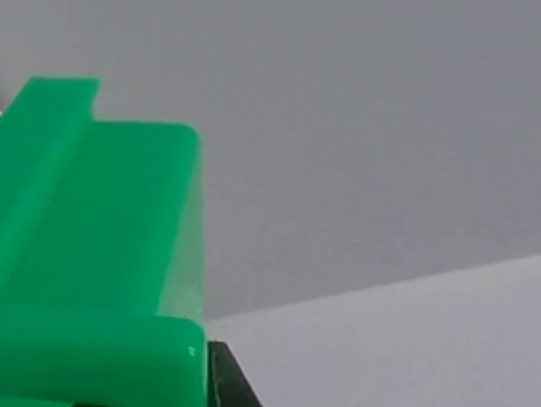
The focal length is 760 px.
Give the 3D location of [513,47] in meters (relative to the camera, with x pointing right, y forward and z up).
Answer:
(0.178, 0.585, 0.115)

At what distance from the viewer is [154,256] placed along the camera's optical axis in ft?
0.37

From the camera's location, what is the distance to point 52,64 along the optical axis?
0.56 m

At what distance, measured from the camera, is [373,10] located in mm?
554

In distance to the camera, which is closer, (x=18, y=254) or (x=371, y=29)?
(x=18, y=254)

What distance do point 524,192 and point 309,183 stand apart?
19.6 cm

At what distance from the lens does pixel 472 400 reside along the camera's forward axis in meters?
0.69

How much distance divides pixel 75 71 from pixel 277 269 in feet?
0.99

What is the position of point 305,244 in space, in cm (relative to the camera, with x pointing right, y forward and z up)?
(3.3, 74.4, -4.1)

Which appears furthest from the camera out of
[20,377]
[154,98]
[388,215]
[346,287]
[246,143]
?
[346,287]

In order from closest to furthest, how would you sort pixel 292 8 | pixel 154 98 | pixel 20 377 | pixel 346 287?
pixel 20 377 → pixel 292 8 → pixel 154 98 → pixel 346 287

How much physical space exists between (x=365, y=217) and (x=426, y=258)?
0.10 meters

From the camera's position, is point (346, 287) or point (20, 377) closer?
point (20, 377)

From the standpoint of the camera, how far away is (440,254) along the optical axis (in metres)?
0.77

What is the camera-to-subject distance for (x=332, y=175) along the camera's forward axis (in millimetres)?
675

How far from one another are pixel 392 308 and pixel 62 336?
2.326 ft

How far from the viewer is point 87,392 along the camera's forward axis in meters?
0.09

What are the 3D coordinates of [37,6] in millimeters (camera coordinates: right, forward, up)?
(-164, 527, 138)

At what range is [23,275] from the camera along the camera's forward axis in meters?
0.10

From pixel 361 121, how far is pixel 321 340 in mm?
251

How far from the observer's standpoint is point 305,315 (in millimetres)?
795

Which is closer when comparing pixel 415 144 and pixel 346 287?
pixel 415 144

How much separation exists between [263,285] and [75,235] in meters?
0.68
